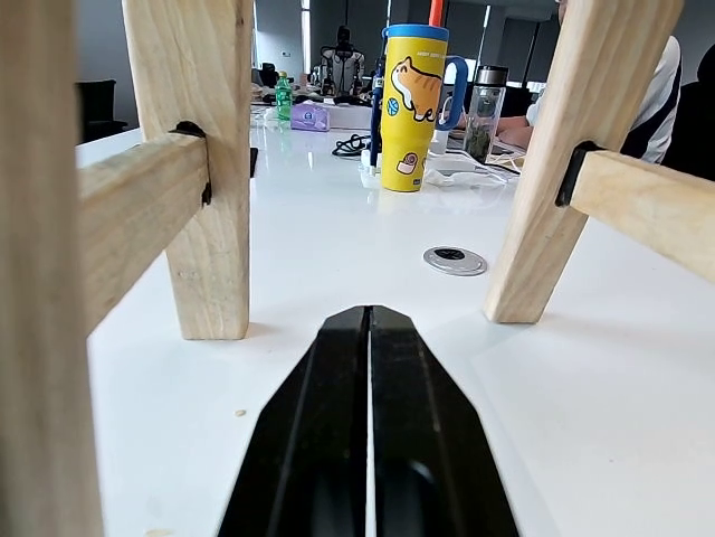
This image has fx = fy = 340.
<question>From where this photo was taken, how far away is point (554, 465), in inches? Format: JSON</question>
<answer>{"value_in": 5.7}</answer>
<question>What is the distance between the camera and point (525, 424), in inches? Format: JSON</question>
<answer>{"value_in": 6.3}</answer>
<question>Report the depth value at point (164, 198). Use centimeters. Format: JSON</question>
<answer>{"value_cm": 9.7}</answer>
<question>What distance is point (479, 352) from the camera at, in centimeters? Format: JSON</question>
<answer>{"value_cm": 20.5}</answer>
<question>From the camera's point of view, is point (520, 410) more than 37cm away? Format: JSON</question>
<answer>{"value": false}</answer>
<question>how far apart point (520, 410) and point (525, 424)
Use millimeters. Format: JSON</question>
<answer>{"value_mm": 9}</answer>
